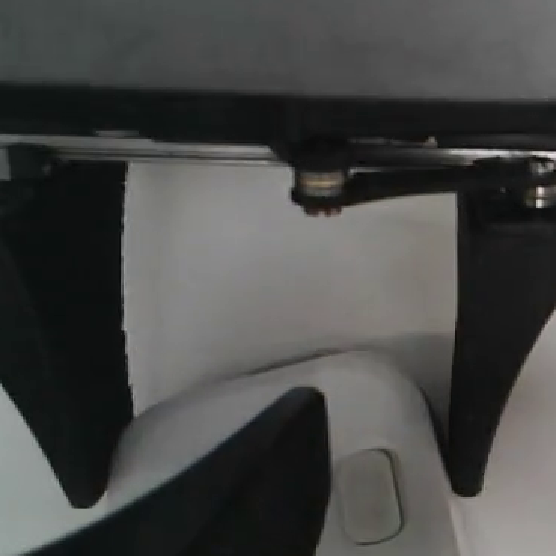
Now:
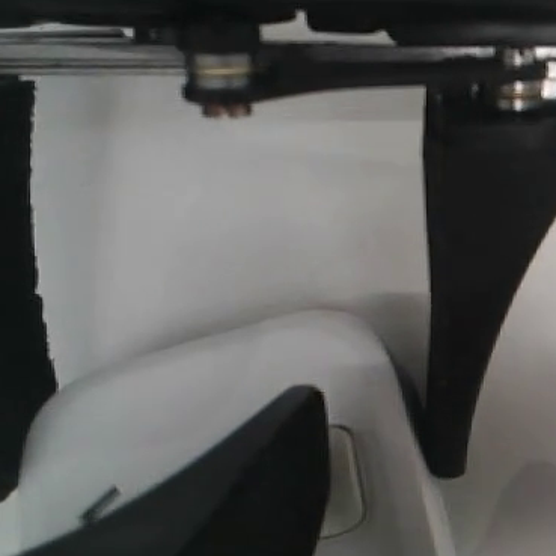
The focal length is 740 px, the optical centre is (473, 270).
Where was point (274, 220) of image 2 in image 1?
[323, 270]
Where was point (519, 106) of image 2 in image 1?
[540, 204]
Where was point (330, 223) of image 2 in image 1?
[370, 274]
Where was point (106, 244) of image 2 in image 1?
[178, 288]
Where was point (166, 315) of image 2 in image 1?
[229, 350]
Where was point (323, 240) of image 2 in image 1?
[363, 288]
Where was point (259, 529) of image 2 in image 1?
on the gripper
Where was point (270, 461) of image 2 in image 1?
on the gripper
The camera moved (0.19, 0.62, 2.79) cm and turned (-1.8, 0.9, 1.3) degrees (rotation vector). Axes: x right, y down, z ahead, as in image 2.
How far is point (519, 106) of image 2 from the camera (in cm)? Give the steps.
Match in image 1: (540, 204)
Lens distortion: small
Corrected for the turn = (540, 204) rotated by (1.8, -0.9, -1.3) degrees = (527, 179)
Parallax in y = 179 − 106 = 73 px
Pixels from centre = 179 − 270 = -91 px
Depth = (focal length × move down − pixels from centre × move ahead) ÷ parallax = (740 × 0.62 − (-91) × 2.79) ÷ 73 = (458.8 − (-253.89)) ÷ 73 = 712.69 ÷ 73 = 9.8 cm
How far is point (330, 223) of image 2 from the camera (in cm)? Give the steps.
Match in image 1: (370, 274)
Lens distortion: small
Corrected for the turn = (370, 274) rotated by (1.8, -0.9, -1.3) degrees = (358, 253)
Parallax in y = 253 − 223 = 30 px
Pixels from centre = 253 − 270 = -17 px
Depth = (focal length × move down − pixels from centre × move ahead) ÷ parallax = (740 × 0.62 − (-17) × 2.79) ÷ 30 = (458.8 − (-47.43)) ÷ 30 = 506.23 ÷ 30 = 16.9 cm
